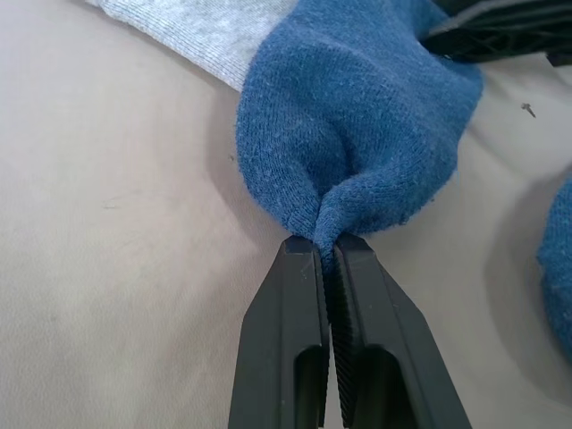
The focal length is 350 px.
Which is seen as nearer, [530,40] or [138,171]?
[138,171]

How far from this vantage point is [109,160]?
105 millimetres

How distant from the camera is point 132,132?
110mm

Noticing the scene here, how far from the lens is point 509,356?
117 millimetres

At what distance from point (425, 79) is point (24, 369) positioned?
5.93 inches

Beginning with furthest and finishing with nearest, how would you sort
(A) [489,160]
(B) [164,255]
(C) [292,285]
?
(A) [489,160], (B) [164,255], (C) [292,285]

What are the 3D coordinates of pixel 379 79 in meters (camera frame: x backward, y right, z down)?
(-0.107, 0.028, -0.041)

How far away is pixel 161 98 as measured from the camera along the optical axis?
0.116m

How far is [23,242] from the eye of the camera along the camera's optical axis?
0.091m

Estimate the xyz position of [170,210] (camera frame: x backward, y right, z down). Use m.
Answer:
(-0.103, -0.034, -0.002)

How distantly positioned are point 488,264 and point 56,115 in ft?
0.507

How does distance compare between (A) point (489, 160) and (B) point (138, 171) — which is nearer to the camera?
(B) point (138, 171)

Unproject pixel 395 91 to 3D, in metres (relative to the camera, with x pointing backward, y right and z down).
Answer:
(-0.106, 0.033, -0.038)

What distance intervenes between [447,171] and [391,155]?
22 millimetres

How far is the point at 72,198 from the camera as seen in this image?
0.098 meters

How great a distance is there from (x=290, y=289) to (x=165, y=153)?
0.215ft

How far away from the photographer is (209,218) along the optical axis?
0.346 feet

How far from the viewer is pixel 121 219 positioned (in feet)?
0.325

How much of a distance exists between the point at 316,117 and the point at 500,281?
0.091m

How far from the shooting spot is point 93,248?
94 mm

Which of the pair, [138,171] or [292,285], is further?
[138,171]

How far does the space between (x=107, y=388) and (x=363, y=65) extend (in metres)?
0.112

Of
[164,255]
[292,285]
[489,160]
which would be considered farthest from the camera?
[489,160]
